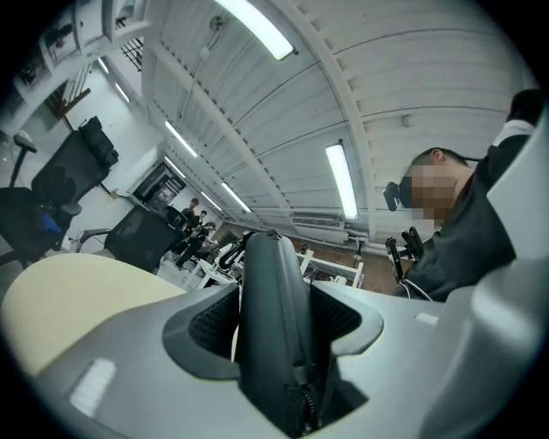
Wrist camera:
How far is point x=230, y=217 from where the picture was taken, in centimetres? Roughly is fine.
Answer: 516 cm.
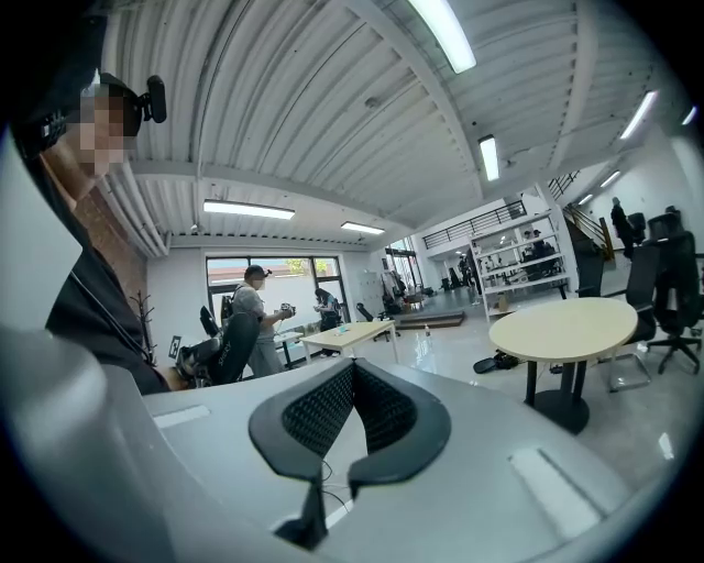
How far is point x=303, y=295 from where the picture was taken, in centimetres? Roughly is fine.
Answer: 419 cm.
